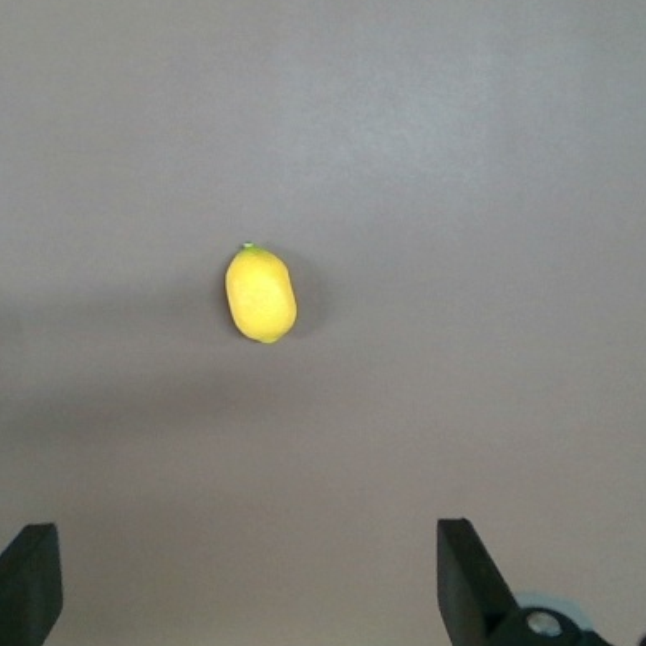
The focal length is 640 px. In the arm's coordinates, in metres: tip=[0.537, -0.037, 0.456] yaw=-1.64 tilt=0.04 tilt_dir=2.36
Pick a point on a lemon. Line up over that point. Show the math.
Lemon: pixel (260, 294)
Where the gripper would land: (286, 298)
Offset right in the image ≈ -0.021 m
Offset up in the image ≈ 0.006 m
Image right, in the arm's axes = (cos(yaw), sin(yaw)) = (cos(-1.64), sin(-1.64)) = (-0.069, -0.998)
Image up, in the arm's axes = (-sin(yaw), cos(yaw)) = (0.998, -0.069)
Move = offset right · image right + offset up · image up = -0.021 · (-0.069, -0.998) + 0.006 · (0.998, -0.069) = (0.007, 0.021) m
Goal = tip + move = (0.537, -0.037) + (0.007, 0.021) = (0.544, -0.016) m
Distance to move = √(0.007² + 0.021²) = 0.022 m
Lined up to begin with (within 0.02 m)? 0.022 ≥ 0.02, so no
